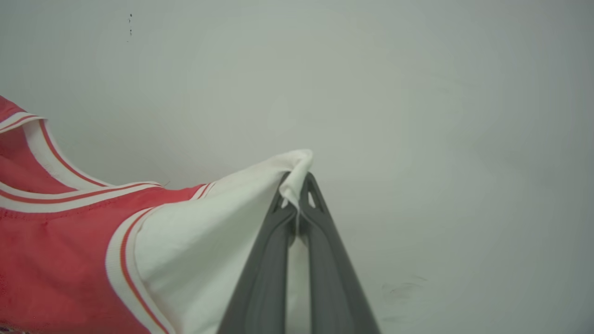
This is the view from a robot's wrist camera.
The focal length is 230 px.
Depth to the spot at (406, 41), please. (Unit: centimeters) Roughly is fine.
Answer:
34
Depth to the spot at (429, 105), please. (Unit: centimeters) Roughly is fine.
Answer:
37
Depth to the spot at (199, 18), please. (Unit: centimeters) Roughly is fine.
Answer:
36
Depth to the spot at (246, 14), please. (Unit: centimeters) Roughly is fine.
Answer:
36
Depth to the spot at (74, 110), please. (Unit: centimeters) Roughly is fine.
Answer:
43
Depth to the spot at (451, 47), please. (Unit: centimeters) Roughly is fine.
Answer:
33
